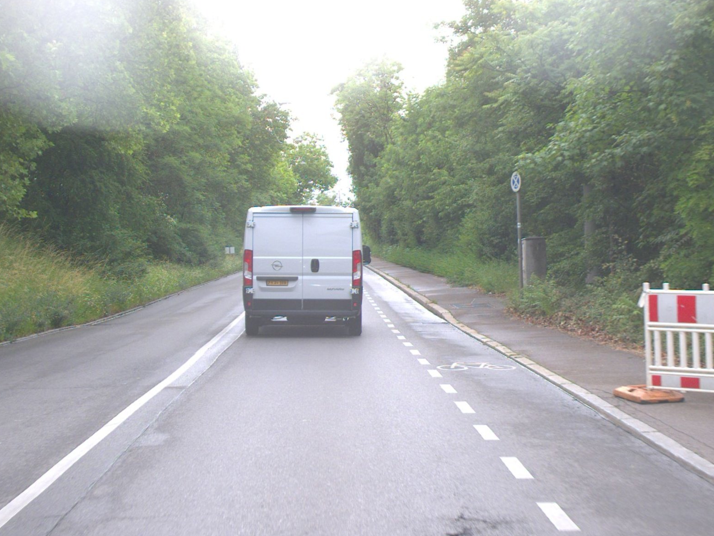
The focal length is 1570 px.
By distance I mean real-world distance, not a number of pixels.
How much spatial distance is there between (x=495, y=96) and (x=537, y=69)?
7863 millimetres

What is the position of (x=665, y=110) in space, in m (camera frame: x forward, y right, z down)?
(25.29, 4.95, -2.51)

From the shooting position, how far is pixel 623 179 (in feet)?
93.0

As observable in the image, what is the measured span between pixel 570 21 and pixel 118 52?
11462 mm

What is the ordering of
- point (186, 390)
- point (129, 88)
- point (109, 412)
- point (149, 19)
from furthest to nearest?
point (129, 88) → point (149, 19) → point (186, 390) → point (109, 412)

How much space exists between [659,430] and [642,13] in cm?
1125

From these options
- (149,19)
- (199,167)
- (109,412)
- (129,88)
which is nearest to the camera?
(109,412)

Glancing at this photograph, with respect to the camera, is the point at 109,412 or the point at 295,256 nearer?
the point at 109,412

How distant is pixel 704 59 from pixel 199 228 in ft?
183

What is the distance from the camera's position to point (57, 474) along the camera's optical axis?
1046 cm

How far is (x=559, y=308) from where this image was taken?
29979 mm

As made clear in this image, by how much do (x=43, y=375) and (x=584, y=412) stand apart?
7377mm

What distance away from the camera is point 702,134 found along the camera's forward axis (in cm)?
2458

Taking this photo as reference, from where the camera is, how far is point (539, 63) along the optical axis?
103 feet

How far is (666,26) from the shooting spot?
26175mm

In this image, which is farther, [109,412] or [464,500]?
[109,412]

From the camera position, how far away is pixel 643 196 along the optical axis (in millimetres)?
29698

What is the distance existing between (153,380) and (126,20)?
1786 cm

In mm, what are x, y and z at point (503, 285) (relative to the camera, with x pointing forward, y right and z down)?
(41554, 3847, 460)

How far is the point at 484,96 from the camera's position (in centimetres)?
3943

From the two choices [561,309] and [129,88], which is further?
[129,88]

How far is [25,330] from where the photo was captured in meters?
26.3

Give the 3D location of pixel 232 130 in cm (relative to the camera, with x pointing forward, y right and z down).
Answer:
(6981, -553, -605)
